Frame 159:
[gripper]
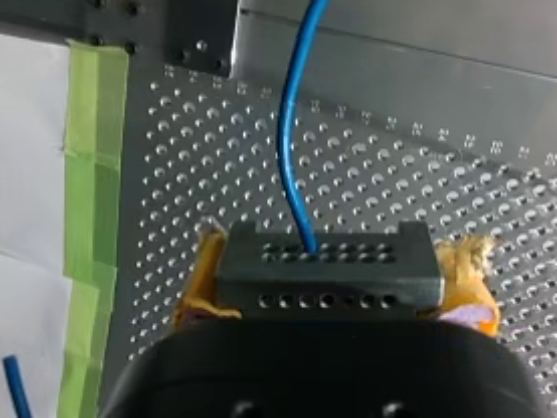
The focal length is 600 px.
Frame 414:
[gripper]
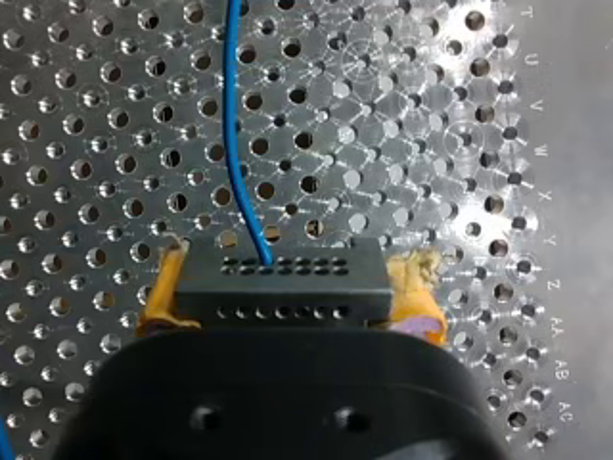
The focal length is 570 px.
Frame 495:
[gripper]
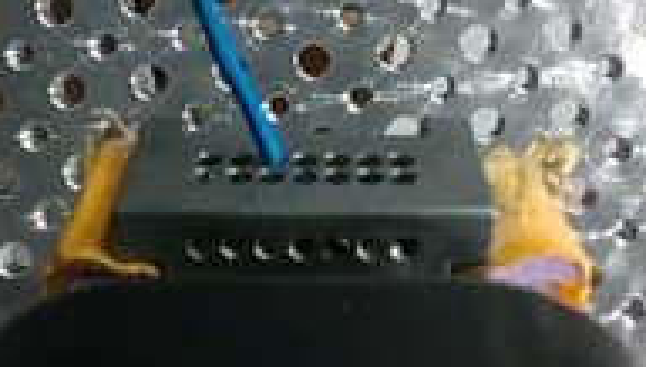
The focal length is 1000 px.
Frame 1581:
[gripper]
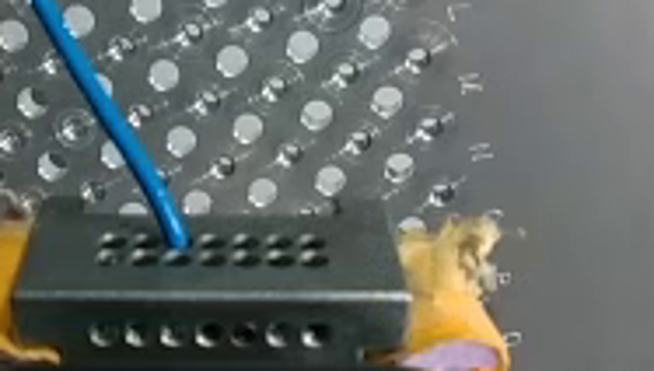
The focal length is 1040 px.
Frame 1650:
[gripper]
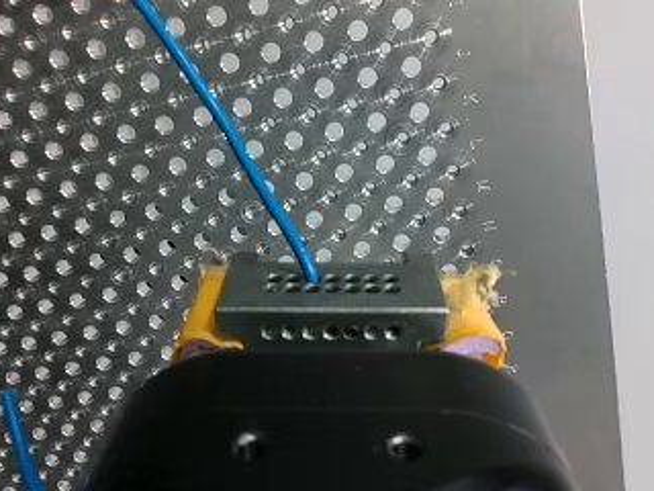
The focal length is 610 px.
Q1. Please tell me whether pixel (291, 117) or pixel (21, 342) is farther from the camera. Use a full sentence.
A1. Comparing how far pixel (291, 117) and pixel (21, 342) are from the camera, the farther is pixel (21, 342).

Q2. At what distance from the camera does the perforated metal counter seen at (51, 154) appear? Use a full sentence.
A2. From the lens, the perforated metal counter seen at (51, 154) is about 31.1cm away.

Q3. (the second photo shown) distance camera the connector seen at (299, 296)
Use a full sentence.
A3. In camera coordinates, the connector seen at (299, 296) has a depth of 10.8cm.

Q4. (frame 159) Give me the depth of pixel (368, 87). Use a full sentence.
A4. The camera sees pixel (368, 87) at a depth of 44.9cm.

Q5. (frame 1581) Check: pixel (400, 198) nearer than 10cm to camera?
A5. No

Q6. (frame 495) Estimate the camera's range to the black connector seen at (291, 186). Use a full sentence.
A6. Measured from the camera, the black connector seen at (291, 186) is 11.2cm away.

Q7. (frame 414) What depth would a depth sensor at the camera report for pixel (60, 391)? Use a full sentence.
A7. Pixel (60, 391) sits 26.1cm from the camera.

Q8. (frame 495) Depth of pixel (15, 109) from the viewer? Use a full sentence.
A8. The depth of pixel (15, 109) is 24.4cm.

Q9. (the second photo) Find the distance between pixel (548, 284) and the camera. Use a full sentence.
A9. From where the picture was taken, pixel (548, 284) is about 26.6cm away.

